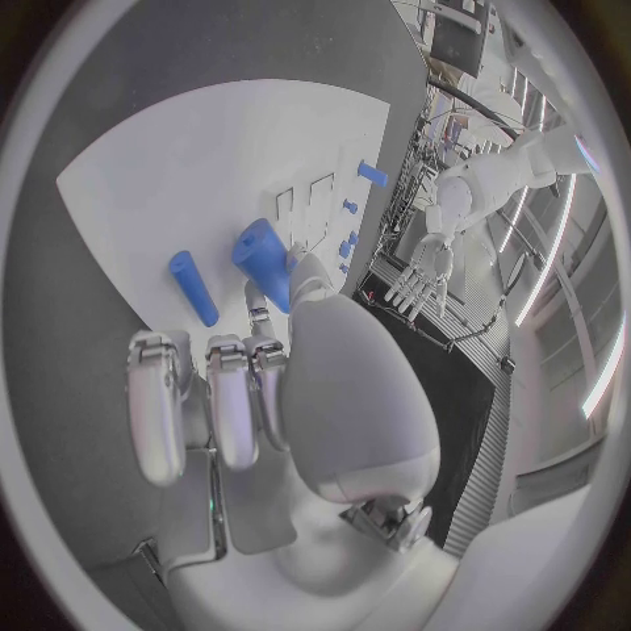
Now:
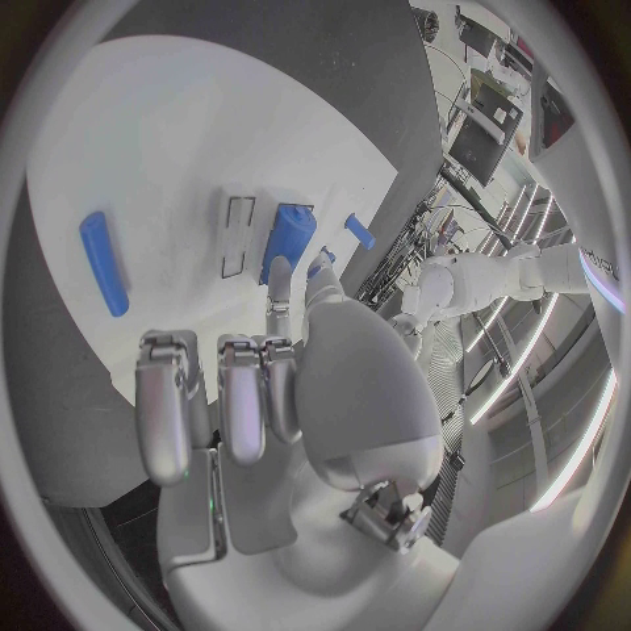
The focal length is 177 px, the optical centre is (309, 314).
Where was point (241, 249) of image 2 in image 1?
[289, 231]
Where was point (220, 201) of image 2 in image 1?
[267, 203]
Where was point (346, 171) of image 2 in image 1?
[349, 130]
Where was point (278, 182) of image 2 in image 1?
[302, 166]
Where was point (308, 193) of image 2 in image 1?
[325, 164]
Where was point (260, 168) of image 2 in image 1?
[288, 163]
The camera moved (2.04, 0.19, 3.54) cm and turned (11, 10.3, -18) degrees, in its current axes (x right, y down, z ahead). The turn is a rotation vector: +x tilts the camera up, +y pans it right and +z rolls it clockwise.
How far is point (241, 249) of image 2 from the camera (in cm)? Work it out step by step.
Match in image 1: (289, 231)
Lens distortion: too large to triangulate
Estimated depth ≈ 12.6 cm
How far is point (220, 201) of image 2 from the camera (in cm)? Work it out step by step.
Match in image 1: (267, 203)
Lens distortion: too large to triangulate
Estimated depth ≈ 9.9 cm
